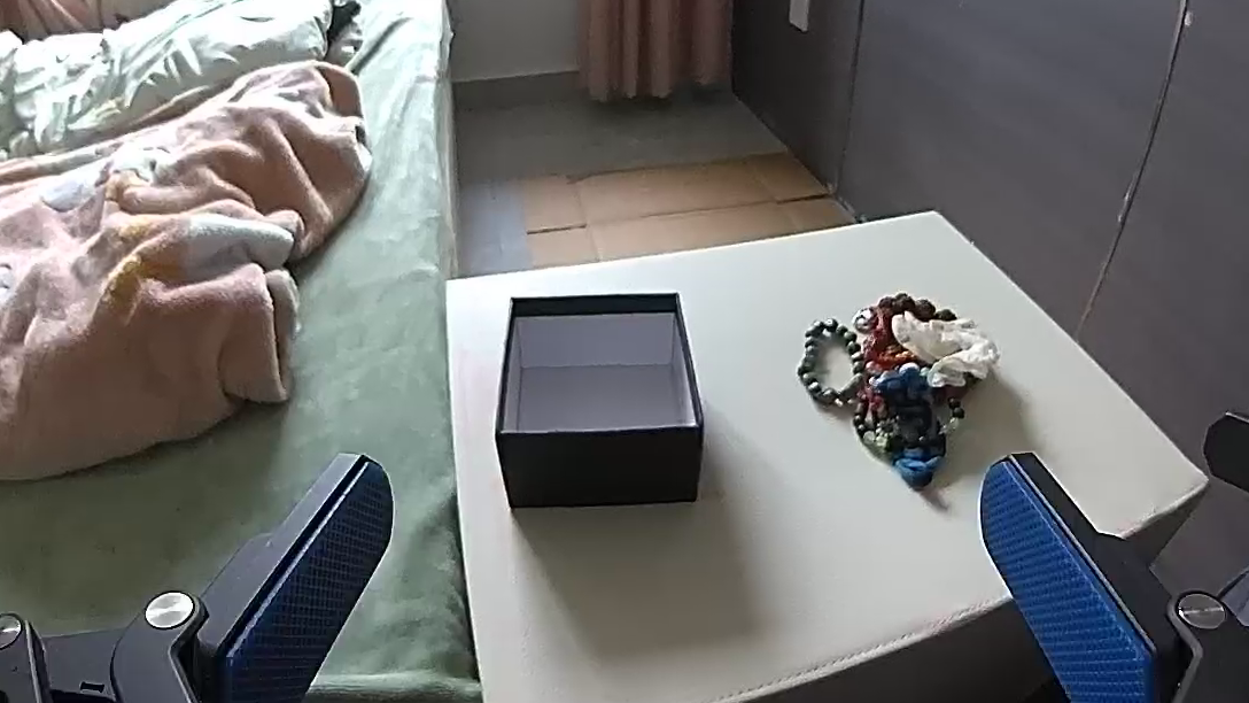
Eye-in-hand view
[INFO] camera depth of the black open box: 42.1cm
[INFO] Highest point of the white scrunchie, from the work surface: 3.6cm
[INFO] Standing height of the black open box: 5.9cm
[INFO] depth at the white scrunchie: 43.8cm
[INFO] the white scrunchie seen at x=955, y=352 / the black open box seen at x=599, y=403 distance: 23.2cm
